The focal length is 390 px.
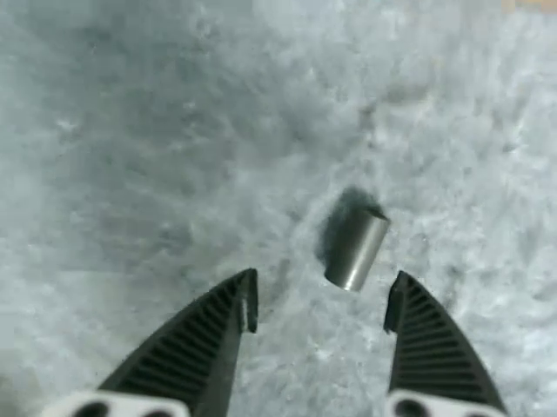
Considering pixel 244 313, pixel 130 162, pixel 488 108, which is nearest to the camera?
pixel 244 313

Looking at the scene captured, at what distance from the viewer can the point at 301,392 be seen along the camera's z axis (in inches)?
7.36

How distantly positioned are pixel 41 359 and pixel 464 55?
0.244 meters

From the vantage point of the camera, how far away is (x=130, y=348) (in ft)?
0.637

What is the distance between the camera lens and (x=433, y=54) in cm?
15.7

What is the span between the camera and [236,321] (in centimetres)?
10.9

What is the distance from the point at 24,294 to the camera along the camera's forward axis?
195 millimetres

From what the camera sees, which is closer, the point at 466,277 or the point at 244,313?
the point at 244,313

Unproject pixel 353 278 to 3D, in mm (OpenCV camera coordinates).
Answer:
(28, 30, 167)

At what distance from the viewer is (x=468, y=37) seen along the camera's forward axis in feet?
0.509

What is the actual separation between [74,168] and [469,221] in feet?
0.581

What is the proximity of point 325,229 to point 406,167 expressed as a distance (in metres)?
0.043

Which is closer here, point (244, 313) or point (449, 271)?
point (244, 313)

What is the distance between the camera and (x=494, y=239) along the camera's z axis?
0.543 feet

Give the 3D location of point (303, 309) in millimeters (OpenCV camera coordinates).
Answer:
(7, 46, 180)

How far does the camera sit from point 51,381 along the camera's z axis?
0.665 ft

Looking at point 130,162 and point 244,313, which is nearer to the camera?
point 244,313

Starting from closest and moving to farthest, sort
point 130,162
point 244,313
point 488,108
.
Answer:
point 244,313 < point 488,108 < point 130,162

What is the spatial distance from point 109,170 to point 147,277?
5.3cm

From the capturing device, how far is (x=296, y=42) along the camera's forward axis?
16.3cm

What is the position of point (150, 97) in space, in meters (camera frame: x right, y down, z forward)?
(-0.061, -0.049, 0.173)

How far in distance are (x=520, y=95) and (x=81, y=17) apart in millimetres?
187

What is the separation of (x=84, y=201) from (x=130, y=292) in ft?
0.156
